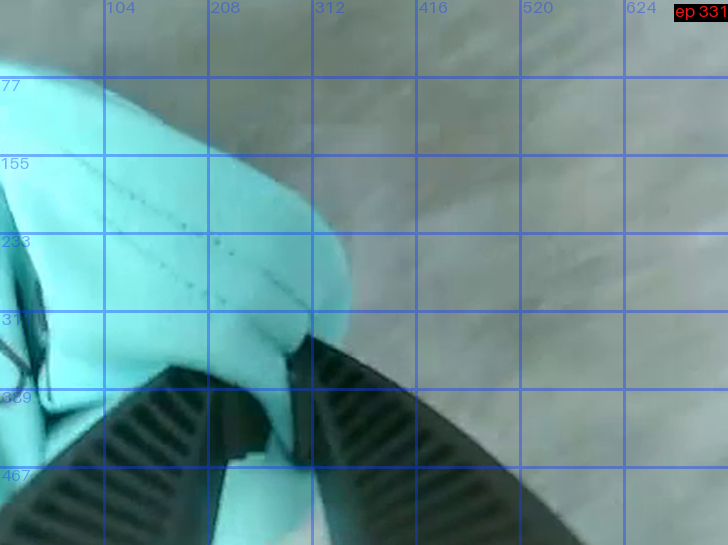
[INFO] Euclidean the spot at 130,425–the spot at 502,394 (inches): 5
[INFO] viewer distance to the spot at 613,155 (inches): 8
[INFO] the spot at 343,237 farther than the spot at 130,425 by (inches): 4
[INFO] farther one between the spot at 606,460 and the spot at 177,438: spot at 606,460
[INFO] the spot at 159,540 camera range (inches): 3
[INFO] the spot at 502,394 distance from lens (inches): 8
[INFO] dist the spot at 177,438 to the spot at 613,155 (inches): 5
